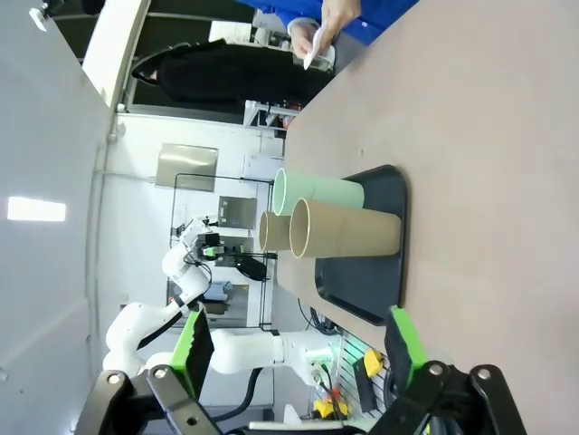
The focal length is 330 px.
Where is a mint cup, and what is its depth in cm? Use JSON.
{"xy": [292, 185], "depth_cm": 54.9}
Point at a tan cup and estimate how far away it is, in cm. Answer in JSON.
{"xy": [324, 230], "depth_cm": 42.9}
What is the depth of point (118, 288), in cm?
390.2
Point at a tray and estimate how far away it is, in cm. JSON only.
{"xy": [365, 285], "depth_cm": 58.1}
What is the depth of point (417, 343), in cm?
11.1
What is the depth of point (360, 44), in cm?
243.3
